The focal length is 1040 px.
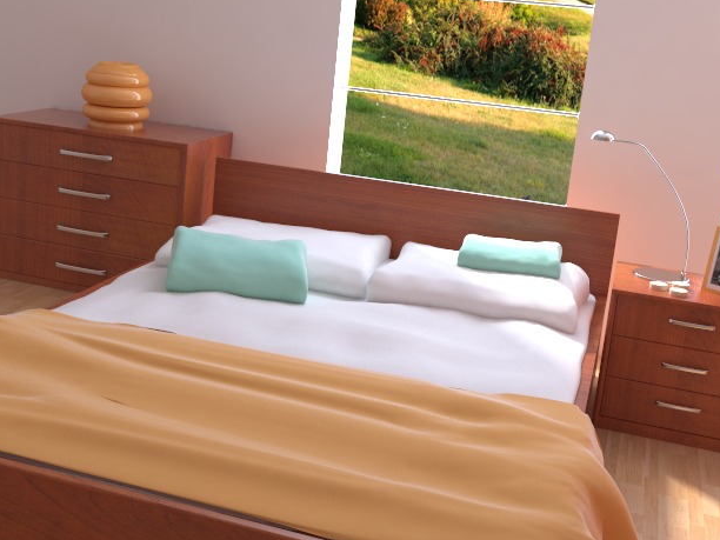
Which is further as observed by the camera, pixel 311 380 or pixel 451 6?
pixel 451 6

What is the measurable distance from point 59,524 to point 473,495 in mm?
748

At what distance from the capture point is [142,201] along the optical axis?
12.2ft

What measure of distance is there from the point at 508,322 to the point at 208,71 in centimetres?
168

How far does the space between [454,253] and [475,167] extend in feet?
8.37

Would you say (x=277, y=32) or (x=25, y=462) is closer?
(x=25, y=462)

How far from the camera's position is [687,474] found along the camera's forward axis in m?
2.90

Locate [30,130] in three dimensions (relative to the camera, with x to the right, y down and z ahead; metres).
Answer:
(-1.22, -0.52, 3.78)

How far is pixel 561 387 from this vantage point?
2.55m

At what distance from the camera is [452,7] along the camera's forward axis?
569cm

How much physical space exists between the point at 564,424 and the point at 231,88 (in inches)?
86.6

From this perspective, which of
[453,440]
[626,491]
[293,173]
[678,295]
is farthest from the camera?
[293,173]

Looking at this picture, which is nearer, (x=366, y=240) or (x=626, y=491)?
(x=626, y=491)

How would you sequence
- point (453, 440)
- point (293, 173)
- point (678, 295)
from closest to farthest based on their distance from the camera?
point (453, 440), point (678, 295), point (293, 173)

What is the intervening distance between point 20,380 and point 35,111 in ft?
7.04

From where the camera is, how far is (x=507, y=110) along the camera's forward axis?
5.77m

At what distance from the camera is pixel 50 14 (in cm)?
410

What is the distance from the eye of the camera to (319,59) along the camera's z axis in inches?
151

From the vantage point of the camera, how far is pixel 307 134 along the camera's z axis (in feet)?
12.9

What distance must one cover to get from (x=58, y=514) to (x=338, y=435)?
0.55 metres

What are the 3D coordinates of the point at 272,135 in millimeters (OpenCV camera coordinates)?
(-335, -513, 3961)

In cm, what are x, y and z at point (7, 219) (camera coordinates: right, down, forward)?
(-134, -19, 389)

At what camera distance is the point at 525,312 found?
2989 mm
